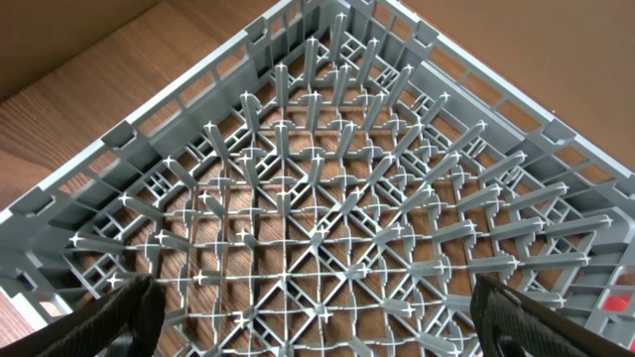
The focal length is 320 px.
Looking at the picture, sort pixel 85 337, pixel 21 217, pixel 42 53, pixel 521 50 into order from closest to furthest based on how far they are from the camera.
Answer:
pixel 85 337 < pixel 21 217 < pixel 42 53 < pixel 521 50

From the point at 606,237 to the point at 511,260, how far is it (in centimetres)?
12.5

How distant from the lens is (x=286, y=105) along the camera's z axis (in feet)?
1.428

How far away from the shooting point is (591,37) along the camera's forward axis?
532mm

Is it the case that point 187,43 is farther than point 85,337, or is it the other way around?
point 187,43

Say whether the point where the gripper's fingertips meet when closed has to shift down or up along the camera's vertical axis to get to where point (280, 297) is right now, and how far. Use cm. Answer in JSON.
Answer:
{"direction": "down", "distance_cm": 10.1}

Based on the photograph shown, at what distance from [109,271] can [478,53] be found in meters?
0.596

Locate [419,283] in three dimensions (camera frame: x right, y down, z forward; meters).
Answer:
(0.119, 0.123, 0.380)

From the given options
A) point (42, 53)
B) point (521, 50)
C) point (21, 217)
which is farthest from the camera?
point (521, 50)

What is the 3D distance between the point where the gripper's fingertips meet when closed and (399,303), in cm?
28.7

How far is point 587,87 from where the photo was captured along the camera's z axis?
49.5 centimetres

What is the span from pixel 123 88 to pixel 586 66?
0.714m

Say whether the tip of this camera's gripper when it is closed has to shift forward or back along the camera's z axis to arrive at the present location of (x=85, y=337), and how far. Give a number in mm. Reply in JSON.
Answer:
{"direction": "back", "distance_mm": 30}

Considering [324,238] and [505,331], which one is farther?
[324,238]

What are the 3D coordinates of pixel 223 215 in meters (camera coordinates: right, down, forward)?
(-0.115, 0.044, 0.391)

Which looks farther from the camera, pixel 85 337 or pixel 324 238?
pixel 324 238

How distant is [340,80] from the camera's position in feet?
1.331

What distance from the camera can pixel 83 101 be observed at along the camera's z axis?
0.447 m

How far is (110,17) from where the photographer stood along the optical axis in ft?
1.557

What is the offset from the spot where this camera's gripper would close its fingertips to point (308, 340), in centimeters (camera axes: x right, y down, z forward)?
(-1.0, 14.5, 26.0)

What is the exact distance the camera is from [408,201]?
38.5cm

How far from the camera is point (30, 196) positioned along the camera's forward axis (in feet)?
0.978

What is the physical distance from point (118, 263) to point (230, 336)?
6.06 inches

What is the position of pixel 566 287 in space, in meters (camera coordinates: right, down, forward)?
(0.301, 0.131, 0.386)

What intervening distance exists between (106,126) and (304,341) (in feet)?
1.254

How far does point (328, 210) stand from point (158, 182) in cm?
21.2

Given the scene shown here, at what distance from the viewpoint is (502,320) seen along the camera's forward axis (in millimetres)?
80
